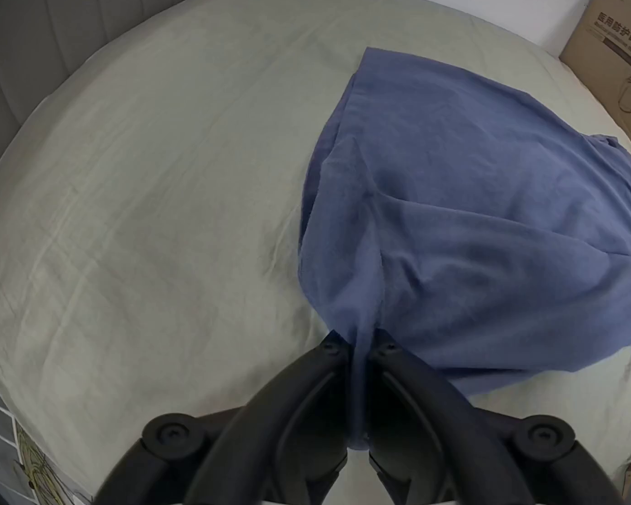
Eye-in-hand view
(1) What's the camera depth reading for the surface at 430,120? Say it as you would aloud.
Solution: twenty centimetres
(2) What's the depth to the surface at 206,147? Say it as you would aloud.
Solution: nineteen centimetres
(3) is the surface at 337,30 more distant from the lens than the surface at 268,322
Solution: yes
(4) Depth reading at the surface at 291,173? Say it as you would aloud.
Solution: eighteen centimetres
